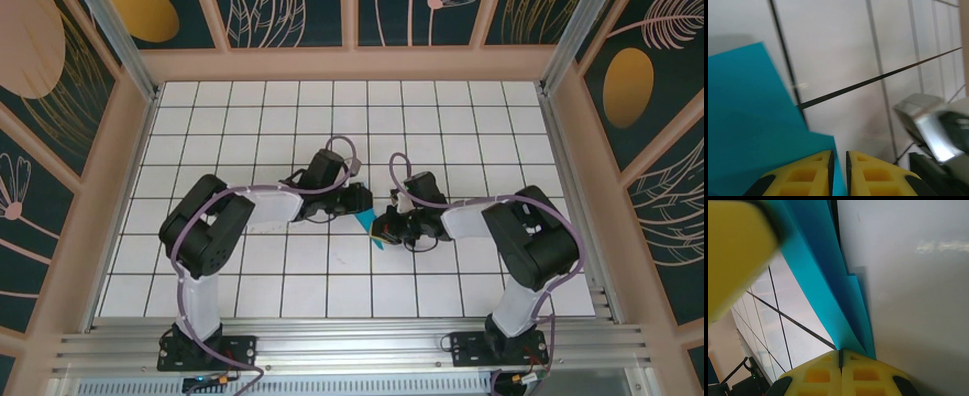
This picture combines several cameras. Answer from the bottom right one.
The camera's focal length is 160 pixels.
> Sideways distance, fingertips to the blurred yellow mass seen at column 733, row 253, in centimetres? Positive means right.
-3
